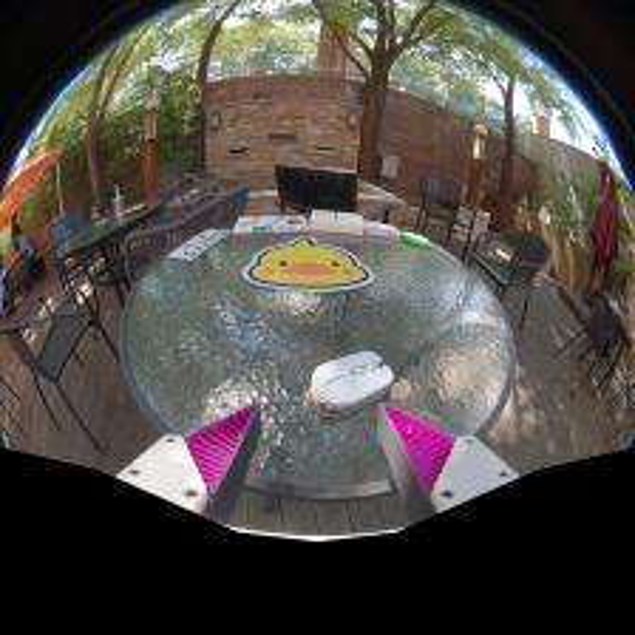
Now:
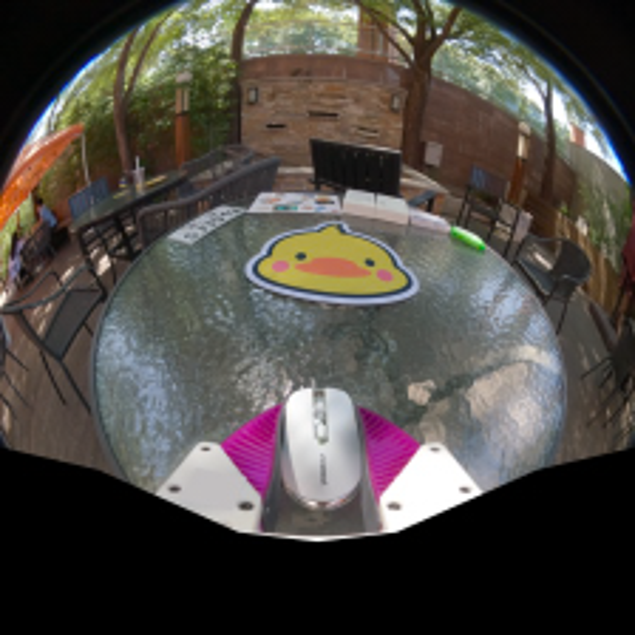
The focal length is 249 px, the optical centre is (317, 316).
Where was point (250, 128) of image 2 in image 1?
[214, 154]
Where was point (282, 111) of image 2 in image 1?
[243, 136]
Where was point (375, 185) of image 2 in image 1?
[335, 204]
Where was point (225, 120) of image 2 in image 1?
[190, 147]
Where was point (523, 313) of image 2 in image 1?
[465, 290]
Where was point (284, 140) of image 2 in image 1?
[246, 165]
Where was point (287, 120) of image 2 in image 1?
[249, 144]
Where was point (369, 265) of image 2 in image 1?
[335, 265]
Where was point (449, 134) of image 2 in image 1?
[404, 145]
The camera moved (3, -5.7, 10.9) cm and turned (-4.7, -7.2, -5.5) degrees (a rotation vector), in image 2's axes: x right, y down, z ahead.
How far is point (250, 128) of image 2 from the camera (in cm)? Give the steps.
In image 1: (214, 154)
Lens distortion: too large to triangulate
Depth ~ 299.1 cm
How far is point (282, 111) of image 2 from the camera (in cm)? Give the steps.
In image 1: (243, 136)
Lens distortion: too large to triangulate
Depth ~ 281.3 cm
